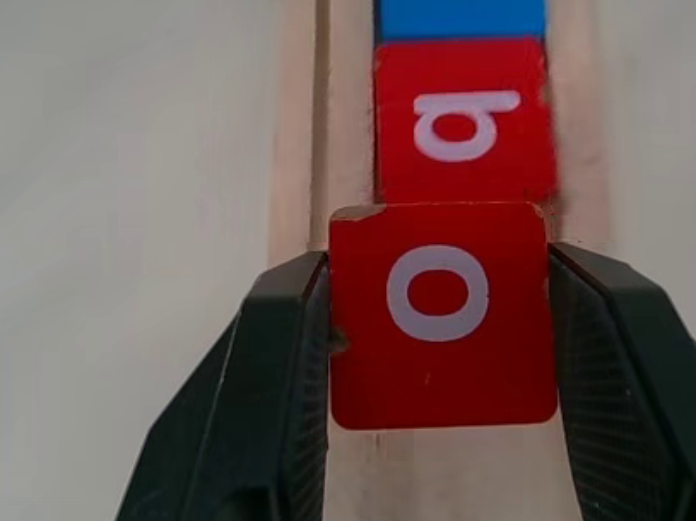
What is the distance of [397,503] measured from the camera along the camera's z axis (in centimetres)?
11.2

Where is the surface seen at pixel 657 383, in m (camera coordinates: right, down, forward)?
(0.030, 0.012, 0.063)

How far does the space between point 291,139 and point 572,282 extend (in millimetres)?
70

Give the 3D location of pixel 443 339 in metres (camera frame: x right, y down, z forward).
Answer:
(0.014, 0.011, 0.095)

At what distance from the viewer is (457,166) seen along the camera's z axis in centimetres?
10.9

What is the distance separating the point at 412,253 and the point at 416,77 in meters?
0.035

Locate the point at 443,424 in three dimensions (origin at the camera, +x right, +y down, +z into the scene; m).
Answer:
(0.014, 0.023, 0.096)

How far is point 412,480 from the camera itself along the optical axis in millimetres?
112

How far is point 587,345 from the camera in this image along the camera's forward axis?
3.08 inches

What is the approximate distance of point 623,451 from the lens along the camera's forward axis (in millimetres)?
68

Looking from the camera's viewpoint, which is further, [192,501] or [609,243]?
[609,243]

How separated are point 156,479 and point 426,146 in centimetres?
6.8

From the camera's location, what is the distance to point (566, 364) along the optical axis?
3.48 inches

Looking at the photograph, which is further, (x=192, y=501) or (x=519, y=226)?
(x=519, y=226)

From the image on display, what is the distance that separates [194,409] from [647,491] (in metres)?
0.044

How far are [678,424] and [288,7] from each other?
0.114 m

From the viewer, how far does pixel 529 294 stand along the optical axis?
0.310 ft

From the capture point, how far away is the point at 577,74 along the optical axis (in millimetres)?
132

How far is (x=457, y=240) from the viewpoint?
0.096 metres
